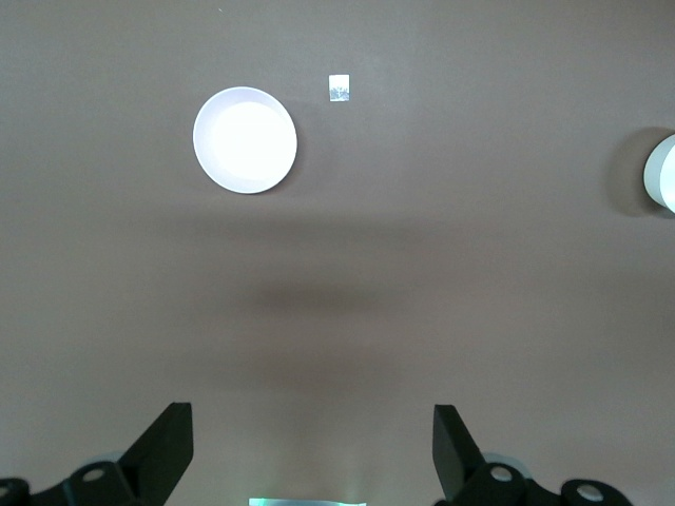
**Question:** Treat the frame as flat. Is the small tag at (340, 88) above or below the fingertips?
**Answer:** above

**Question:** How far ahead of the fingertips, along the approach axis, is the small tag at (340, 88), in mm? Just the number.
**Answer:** 357

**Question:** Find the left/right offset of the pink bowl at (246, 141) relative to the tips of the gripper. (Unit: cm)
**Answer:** 10.9 to the left

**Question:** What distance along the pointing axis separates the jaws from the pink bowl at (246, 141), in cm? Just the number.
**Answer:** 36.5

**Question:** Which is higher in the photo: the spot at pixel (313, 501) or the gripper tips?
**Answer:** the gripper tips

